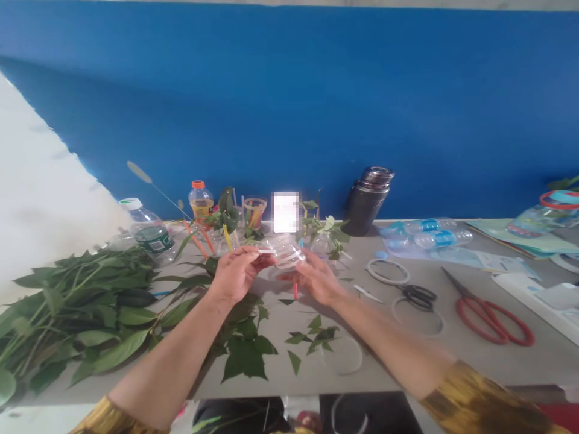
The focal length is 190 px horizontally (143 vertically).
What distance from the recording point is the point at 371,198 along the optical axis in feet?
1.645

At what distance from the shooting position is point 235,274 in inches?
11.66

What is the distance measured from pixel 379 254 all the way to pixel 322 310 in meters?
0.254

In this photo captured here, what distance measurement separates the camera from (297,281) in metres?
0.401

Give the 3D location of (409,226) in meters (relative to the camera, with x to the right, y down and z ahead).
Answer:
(0.376, 0.041, 0.621)

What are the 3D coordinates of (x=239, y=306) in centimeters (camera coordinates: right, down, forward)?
(-10.0, 23.7, 37.4)

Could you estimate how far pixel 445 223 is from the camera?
60.7 centimetres

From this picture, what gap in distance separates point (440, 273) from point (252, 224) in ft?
1.675

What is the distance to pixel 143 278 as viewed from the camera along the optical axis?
1.291 ft

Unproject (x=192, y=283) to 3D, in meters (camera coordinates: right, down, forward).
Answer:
(-0.212, 0.194, 0.407)

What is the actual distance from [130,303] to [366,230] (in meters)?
0.619

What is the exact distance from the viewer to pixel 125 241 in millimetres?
457

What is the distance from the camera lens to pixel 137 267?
16.49 inches

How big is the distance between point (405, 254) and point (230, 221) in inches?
18.82

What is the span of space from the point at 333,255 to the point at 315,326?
174 mm

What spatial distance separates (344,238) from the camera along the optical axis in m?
0.592

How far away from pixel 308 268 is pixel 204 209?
0.371 metres

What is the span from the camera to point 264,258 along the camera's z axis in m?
0.350
